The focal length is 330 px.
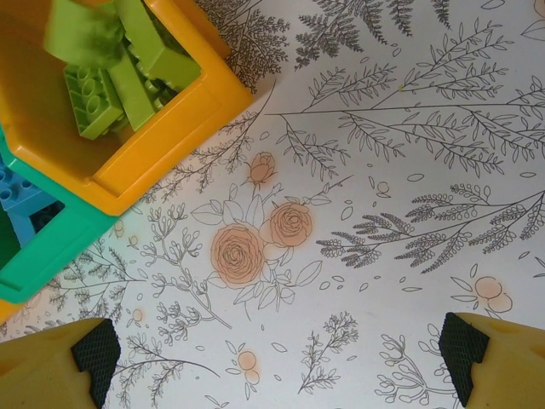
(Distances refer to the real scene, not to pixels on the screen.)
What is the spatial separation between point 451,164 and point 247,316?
14.3cm

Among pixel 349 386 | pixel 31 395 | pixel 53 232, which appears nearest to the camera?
pixel 31 395

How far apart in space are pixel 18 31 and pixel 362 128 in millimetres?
258

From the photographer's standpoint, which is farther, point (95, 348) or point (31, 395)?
point (95, 348)

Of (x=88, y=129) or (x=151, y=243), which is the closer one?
(x=88, y=129)

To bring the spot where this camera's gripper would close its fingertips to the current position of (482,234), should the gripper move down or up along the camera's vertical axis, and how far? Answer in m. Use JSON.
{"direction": "up", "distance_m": 0.021}

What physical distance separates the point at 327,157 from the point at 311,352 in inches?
4.36

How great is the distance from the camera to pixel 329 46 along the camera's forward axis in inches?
7.58

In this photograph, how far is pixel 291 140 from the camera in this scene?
7.86 inches

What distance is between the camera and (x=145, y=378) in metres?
0.237

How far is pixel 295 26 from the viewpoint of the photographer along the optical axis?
0.665ft

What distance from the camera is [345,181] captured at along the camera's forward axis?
0.185m

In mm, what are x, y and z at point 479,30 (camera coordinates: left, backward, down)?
(-100, -161, -85)

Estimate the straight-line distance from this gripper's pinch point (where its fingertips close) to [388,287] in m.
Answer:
0.098

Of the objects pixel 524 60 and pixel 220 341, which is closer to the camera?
pixel 524 60

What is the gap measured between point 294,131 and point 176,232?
0.352 feet

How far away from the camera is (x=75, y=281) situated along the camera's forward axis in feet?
0.901

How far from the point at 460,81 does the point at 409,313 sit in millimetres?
119

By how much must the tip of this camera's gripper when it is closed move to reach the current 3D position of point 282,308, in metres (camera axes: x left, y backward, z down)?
(-0.003, -0.103, 0.026)

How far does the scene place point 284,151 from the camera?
20.1 cm

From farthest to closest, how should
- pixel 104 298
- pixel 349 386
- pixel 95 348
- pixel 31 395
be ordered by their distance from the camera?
pixel 104 298 → pixel 349 386 → pixel 95 348 → pixel 31 395

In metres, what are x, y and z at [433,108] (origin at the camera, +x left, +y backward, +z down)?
(-0.081, -0.167, -0.048)

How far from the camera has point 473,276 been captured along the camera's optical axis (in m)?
0.156

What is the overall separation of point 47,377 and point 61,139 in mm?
177

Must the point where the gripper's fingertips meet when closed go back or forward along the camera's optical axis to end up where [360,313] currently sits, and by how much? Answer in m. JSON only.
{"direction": "forward", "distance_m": 0.084}

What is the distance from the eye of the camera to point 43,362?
6.6cm

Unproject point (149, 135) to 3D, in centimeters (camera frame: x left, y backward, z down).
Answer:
(7.2, -18.9, -3.9)
